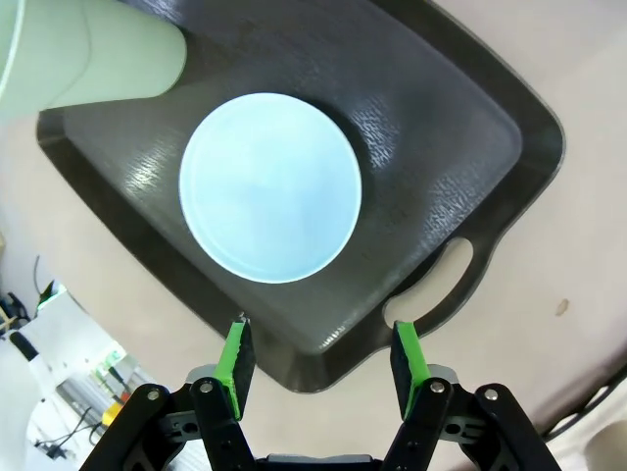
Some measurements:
ok so the bowl near (269,186) and the point at (112,297), which one is further away from the camera in this shot
Answer in a sentence.
In terms of distance to the camera, between the bowl near (269,186) and the point at (112,297) the larger belongs to the point at (112,297).
Is the point at (373,171) more than 19 centimeters from where the picture was taken?
yes
How far is it from the point at (315,418) over to the bowl near (269,186)? No need to be exact. Answer in a sentence.
From the point at (315,418) to the bowl near (269,186) it is 24 centimeters.
Please determine how far apart the point at (373,171) and the point at (112,297) are. No need to be exact. Answer in a sentence.
As the crow flies, the point at (373,171) to the point at (112,297) is 31 centimeters.
Estimate, in the real 3D scene, the distance from the point at (178,92) to the point at (351,364). No need to be exact. Answer in a sentence.
As the crow flies, the point at (178,92) to the point at (351,364) is 26 centimeters.
Does the point at (178,92) fall at a range of less than 10 centimeters from the camera?
no
depth of the point at (579,136)
No need to be exact. Tell me briefly.
The point at (579,136) is at a depth of 20 centimeters.
